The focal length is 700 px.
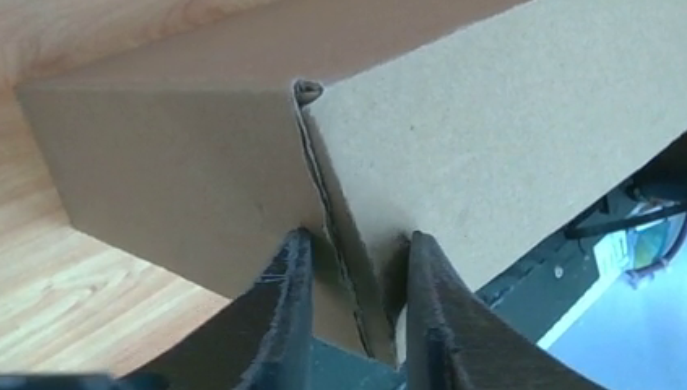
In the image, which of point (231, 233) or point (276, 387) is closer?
point (276, 387)

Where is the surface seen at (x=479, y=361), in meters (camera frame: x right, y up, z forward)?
(0.016, -0.019, 0.082)

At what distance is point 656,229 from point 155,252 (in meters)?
0.498

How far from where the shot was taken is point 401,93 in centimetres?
14.1

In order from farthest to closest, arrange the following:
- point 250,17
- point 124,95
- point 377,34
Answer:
1. point 250,17
2. point 124,95
3. point 377,34

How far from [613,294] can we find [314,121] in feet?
1.635

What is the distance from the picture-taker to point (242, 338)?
0.090 m

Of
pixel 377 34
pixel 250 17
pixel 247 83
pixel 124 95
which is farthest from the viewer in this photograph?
pixel 250 17

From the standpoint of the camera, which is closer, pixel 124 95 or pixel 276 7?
pixel 124 95

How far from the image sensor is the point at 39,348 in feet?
0.932

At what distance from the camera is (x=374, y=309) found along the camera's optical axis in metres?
0.142

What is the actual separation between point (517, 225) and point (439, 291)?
6.5cm

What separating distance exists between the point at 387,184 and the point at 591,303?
1.487 feet

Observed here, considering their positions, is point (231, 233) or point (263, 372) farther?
point (231, 233)

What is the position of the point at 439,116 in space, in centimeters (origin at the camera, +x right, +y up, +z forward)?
(2.0, 1.7, 14.8)

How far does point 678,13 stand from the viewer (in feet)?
0.688

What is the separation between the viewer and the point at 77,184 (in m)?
0.253

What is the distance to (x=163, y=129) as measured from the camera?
177 mm

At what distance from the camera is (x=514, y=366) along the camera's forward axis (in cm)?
8.1

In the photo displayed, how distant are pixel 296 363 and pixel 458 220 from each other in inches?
3.13

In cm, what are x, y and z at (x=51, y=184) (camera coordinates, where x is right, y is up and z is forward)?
(-11.4, 0.4, 27.7)

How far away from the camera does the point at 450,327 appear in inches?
3.70

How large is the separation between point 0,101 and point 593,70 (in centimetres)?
20.9
